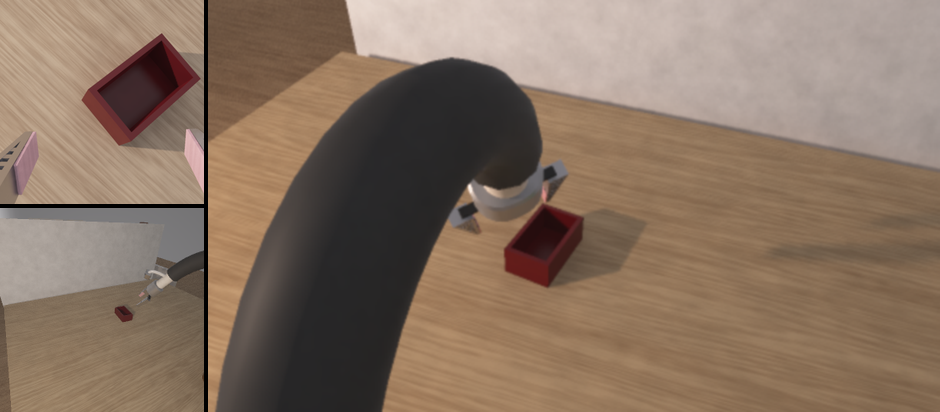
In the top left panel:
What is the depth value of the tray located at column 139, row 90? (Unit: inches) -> Approximately 13.7 inches
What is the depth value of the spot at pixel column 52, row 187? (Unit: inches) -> Approximately 11.9 inches
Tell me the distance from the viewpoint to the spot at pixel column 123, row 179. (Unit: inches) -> Approximately 12.6 inches
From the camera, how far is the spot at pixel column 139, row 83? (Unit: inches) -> Approximately 13.8 inches
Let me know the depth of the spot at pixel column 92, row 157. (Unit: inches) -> Approximately 12.5 inches
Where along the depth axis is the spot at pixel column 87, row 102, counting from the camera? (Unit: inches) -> Approximately 12.6 inches
